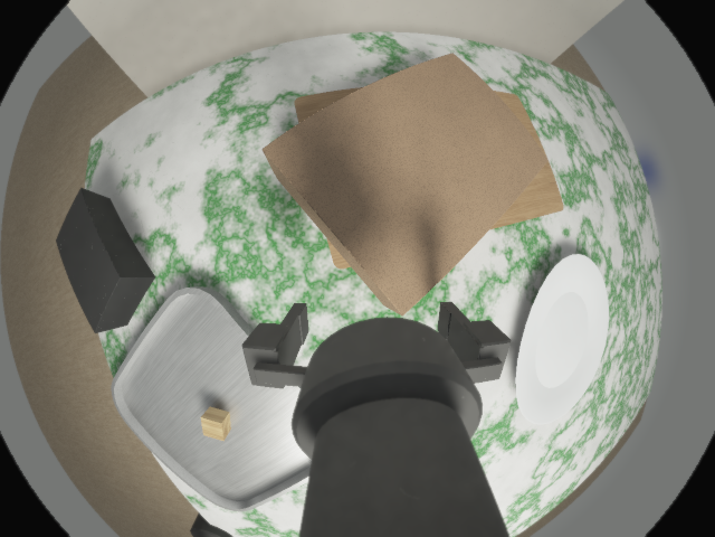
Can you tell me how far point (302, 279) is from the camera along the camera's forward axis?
232 mm

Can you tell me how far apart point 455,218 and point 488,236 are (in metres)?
0.107

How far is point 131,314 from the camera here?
0.656 feet

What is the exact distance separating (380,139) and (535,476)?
2.089ft

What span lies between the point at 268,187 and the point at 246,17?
1.618 ft

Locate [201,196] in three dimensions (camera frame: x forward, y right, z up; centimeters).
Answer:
(22.1, -17.0, 7.8)

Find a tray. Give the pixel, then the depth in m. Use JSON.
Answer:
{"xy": [198, 379], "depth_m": 0.212}

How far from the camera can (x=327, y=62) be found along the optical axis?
0.790 ft

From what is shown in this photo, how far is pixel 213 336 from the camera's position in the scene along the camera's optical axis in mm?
216

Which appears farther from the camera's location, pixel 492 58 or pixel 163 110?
pixel 492 58

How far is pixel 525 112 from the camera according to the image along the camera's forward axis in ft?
0.906

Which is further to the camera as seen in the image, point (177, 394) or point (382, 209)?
point (177, 394)

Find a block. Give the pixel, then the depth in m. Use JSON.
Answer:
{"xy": [216, 423], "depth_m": 0.188}

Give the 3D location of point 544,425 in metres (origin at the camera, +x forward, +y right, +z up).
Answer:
(0.270, 0.322, -0.270)

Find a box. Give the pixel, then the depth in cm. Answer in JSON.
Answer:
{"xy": [408, 173], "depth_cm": 17.9}

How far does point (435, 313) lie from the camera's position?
247mm

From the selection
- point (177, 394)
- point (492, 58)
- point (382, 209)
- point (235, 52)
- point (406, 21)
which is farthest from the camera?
point (406, 21)

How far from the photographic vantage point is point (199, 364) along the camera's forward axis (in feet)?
0.698

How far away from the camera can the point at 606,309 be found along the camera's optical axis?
0.268m

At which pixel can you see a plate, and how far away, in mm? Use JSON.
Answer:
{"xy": [562, 340], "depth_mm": 268}

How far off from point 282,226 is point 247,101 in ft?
0.567
